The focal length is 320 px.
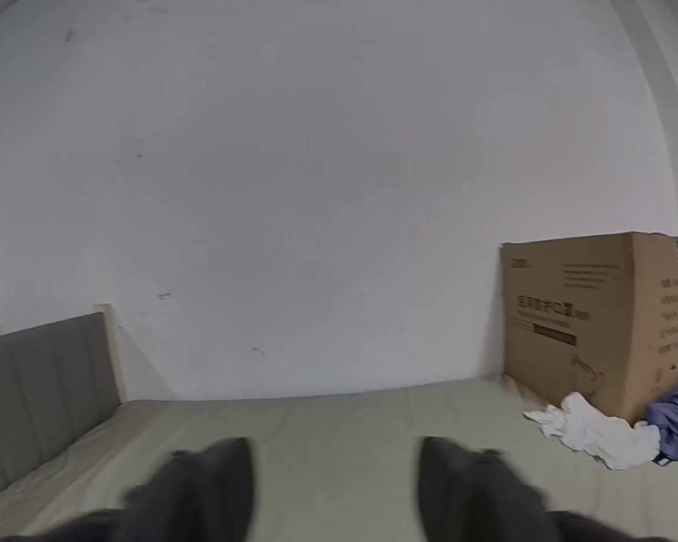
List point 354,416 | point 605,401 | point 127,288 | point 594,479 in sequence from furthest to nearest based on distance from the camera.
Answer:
point 127,288 → point 354,416 → point 605,401 → point 594,479

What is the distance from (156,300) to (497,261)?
1.275 meters

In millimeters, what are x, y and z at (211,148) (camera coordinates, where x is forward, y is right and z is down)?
(1072, -457, -451)

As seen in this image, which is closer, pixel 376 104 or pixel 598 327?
pixel 598 327

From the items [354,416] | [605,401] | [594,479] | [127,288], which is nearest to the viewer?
[594,479]

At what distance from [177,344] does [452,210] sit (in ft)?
3.647

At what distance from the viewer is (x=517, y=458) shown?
22.06 inches

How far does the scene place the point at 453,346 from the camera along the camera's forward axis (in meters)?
1.125

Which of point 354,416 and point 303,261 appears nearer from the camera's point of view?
point 354,416

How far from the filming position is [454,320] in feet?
3.689

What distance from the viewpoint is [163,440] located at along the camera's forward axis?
732 millimetres

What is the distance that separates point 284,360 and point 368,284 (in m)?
0.397

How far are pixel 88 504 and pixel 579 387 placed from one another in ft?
4.041

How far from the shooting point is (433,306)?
1.120 m

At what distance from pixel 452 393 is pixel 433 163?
80.9cm

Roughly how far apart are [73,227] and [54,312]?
0.378 metres

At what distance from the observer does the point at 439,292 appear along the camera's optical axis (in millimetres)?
1121

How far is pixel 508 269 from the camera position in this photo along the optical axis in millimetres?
1098

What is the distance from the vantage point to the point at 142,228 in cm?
106.0

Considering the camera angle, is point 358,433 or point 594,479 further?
point 358,433

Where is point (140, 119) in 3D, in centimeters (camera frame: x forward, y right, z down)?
(105.1, -78.2, -62.1)

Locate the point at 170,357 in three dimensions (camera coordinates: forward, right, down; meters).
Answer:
(1.067, -0.626, 0.313)

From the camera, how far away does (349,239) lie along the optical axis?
43.39 inches
